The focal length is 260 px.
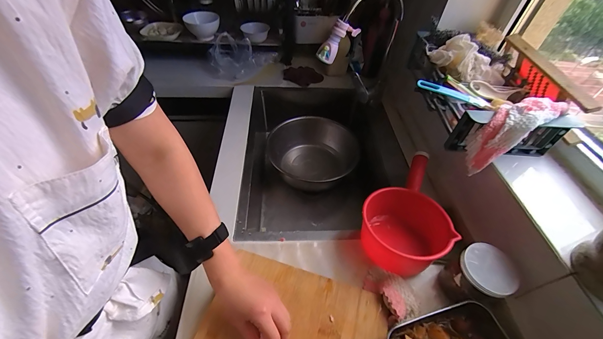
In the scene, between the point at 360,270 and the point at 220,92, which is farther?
the point at 220,92

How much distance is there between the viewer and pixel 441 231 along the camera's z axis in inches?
21.38

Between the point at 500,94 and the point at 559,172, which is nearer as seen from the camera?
the point at 559,172

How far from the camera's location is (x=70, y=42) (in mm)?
179

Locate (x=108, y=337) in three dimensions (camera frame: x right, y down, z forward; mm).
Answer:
(-246, 214, 332)

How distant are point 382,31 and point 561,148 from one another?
600 millimetres

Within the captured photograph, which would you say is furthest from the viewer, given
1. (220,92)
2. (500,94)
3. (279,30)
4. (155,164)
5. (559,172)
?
(279,30)

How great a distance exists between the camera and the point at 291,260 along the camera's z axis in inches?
20.32

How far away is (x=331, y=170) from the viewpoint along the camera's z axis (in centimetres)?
96.1

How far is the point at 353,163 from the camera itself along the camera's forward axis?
963 mm

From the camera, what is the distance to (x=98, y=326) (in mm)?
314

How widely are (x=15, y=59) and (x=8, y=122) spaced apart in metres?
0.039

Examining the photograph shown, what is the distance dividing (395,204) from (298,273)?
0.863 feet

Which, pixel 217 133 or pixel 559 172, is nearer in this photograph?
pixel 559 172

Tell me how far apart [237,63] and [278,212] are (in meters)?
0.582

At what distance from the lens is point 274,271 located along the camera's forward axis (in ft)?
1.591

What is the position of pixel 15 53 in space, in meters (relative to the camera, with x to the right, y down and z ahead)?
(-0.175, -0.071, 0.159)

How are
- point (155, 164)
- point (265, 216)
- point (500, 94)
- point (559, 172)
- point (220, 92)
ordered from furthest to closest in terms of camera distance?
point (220, 92) → point (265, 216) → point (500, 94) → point (559, 172) → point (155, 164)

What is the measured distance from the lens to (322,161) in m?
0.987

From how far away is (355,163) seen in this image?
0.960 m

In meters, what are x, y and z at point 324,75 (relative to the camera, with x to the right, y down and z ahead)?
(0.091, -0.379, 1.046)

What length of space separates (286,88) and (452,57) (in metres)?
0.559

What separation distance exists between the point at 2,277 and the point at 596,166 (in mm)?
795
